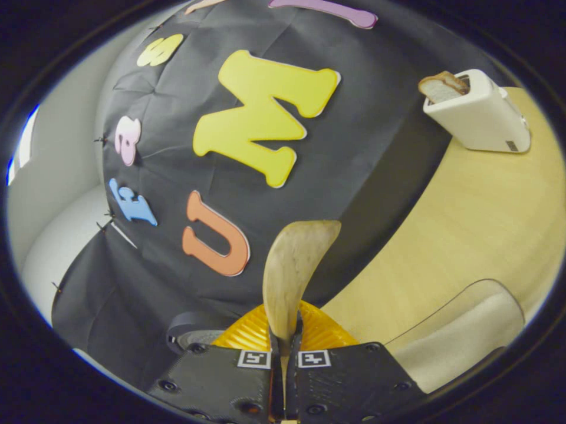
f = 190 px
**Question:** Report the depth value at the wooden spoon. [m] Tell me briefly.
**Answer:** Somewhere near 0.092 metres.

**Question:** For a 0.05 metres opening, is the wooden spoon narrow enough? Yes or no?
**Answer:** yes

